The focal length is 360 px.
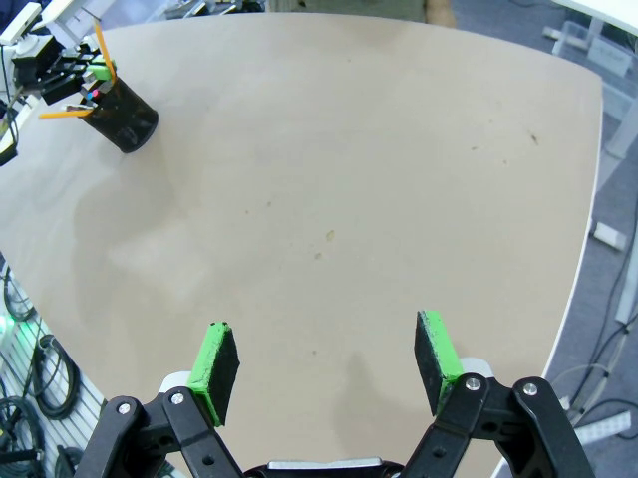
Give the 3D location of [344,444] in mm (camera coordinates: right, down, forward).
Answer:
(21, 167, 272)

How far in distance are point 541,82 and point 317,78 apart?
0.876 ft

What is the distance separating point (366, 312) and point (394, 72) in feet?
0.895

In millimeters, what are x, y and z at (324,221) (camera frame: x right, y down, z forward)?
(5, -23, 344)

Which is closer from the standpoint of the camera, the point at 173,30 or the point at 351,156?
the point at 351,156

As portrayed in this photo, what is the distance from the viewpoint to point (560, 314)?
0.253 m

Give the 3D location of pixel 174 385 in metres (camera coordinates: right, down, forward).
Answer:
(-0.047, 0.045, 0.104)

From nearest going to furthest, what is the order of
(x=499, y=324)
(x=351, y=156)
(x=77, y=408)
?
(x=499, y=324) → (x=351, y=156) → (x=77, y=408)

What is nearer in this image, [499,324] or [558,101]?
[499,324]

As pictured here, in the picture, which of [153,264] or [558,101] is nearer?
[558,101]

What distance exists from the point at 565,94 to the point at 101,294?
0.607 metres

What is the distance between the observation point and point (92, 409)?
522mm

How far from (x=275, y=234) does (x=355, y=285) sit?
9.6 centimetres

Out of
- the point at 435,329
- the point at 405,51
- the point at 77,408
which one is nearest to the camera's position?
the point at 435,329

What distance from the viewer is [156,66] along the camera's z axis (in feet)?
1.784

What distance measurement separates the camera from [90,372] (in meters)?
0.373

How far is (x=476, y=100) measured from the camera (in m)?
0.338

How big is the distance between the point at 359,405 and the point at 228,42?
0.533 m

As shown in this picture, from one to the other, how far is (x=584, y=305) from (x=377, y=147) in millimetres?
1039

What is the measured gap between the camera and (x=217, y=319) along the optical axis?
0.343 meters

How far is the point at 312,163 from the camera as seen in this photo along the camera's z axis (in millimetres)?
369

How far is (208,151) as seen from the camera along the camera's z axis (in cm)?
42.1

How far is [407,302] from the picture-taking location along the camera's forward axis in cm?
29.7
